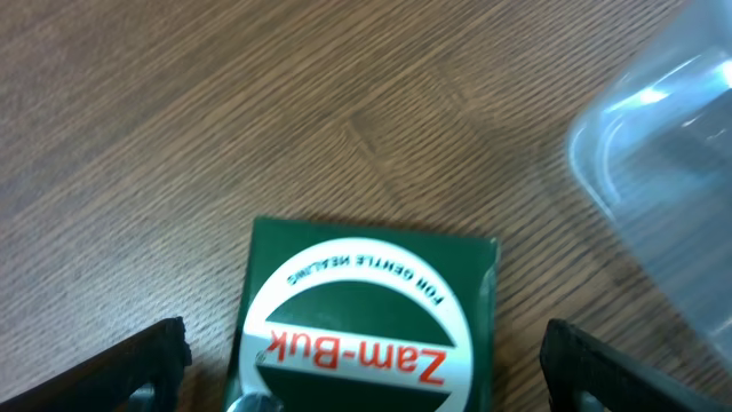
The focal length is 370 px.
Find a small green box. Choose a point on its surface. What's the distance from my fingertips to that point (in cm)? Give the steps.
Where the fingertips would meet: at (363, 338), depth ≈ 9.5 cm
Small green box: at (364, 338), depth ≈ 9.1 cm
Forward = object depth − fingertip depth = 9.1 − 9.5 = -0.4 cm
Right of the fingertips ≈ 0.0 cm
Down from the fingertips ≈ -0.2 cm
Straight-line distance = √(forward² + right² + down²) = √((-0.4)² + 0.0² + (-0.2)²) = 0.4 cm
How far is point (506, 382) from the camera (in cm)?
10.9
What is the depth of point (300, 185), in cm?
12.7
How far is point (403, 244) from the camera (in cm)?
9.6
